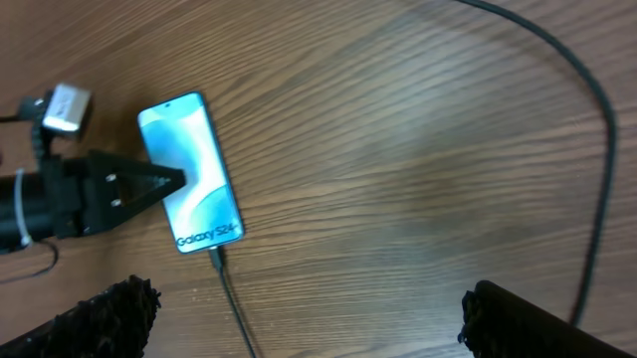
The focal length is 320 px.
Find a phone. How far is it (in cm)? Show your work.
Position in the image: (175, 125)
Endpoints: (168, 100), (213, 246)
Size in the image = sqrt((213 - 168)^2 + (246 - 100)^2) = 153 px
True size ≈ 16.0 cm
Depth = focal length * true size / size in the image = 320 * 16.0 / 153 = 33.5 cm
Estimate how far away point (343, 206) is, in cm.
30.0
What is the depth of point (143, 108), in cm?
36.0
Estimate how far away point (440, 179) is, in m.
0.271
